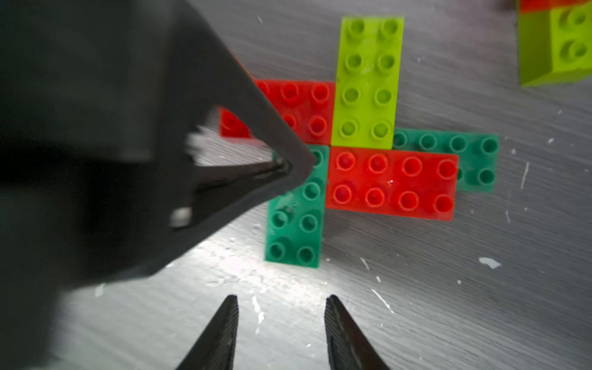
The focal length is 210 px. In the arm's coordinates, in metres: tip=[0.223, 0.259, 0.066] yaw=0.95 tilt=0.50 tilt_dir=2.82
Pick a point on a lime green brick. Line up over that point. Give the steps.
Lime green brick: at (364, 84)
Spot straight below the gripper: (299, 261)
Offset right in the picture ~ 0.037 m
Offset up in the picture ~ 0.099 m
Picture right, in the arm's axes = (cos(yaw), sin(yaw)) = (cos(0.95), sin(0.95)) = (0.582, 0.813)
Picture up, in the arm's axes = (-sin(yaw), cos(yaw)) = (-0.813, 0.582)
Move = offset right * picture right + offset up * picture up = 0.037 * (0.582, 0.813) + 0.099 * (-0.813, 0.582) = (-0.059, 0.088) m
Goal = tip + move = (0.223, 0.259) + (-0.059, 0.088) = (0.164, 0.347) m
Distance to move = sqrt((-0.059)**2 + 0.088**2) = 0.106 m
Lined up before moving (within 0.02 m)? 0.106 >= 0.02, so no
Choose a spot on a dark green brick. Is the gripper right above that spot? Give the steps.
Dark green brick: at (477, 160)
Spot straight below the gripper: (299, 261)
Offset right in the picture ~ 0.099 m
Offset up in the picture ~ 0.065 m
Picture right, in the arm's axes = (cos(yaw), sin(yaw)) = (cos(0.95), sin(0.95)) = (0.582, 0.813)
Picture up, in the arm's axes = (-sin(yaw), cos(yaw)) = (-0.813, 0.582)
Move = offset right * picture right + offset up * picture up = 0.099 * (0.582, 0.813) + 0.065 * (-0.813, 0.582) = (0.005, 0.118) m
Goal = tip + move = (0.223, 0.259) + (0.005, 0.118) = (0.228, 0.377) m
Distance to move = sqrt(0.005**2 + 0.118**2) = 0.118 m
Lined up (within 0.02 m)? 0.118 >= 0.02, so no
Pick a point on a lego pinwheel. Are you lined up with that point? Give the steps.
Lego pinwheel: at (390, 182)
Spot straight below the gripper: (299, 261)
Offset right in the picture ~ 0.050 m
Offset up in the picture ~ 0.053 m
Picture right, in the arm's axes = (cos(yaw), sin(yaw)) = (cos(0.95), sin(0.95)) = (0.582, 0.813)
Picture up, in the arm's axes = (-sin(yaw), cos(yaw)) = (-0.813, 0.582)
Move = offset right * picture right + offset up * picture up = 0.050 * (0.582, 0.813) + 0.053 * (-0.813, 0.582) = (-0.014, 0.071) m
Goal = tip + move = (0.223, 0.259) + (-0.014, 0.071) = (0.209, 0.330) m
Distance to move = sqrt((-0.014)**2 + 0.071**2) = 0.072 m
Lined up (within 0.02 m)? 0.072 >= 0.02, so no
